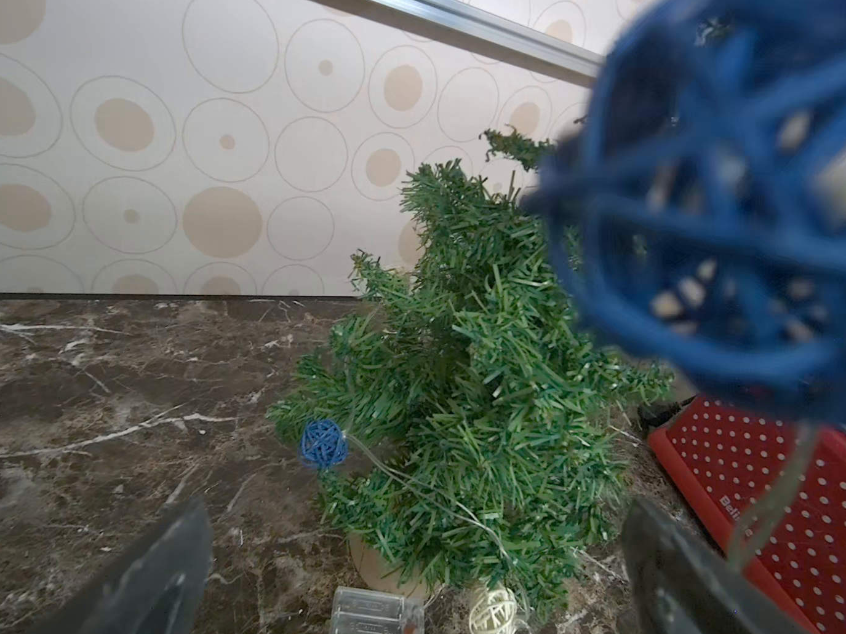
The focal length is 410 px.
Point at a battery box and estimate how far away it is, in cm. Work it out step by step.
Position in the image: (372, 620)
Endpoints: (330, 622), (424, 622)
Size in pixels = 424 - 330 = 94 px
Actual size ≈ 7.9 cm
Distance from the camera = focal length · actual size / size in pixels = 410 · 7.9 / 94 = 34.5 cm
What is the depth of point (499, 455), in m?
0.204
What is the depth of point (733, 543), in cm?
47.3
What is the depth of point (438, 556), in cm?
23.4
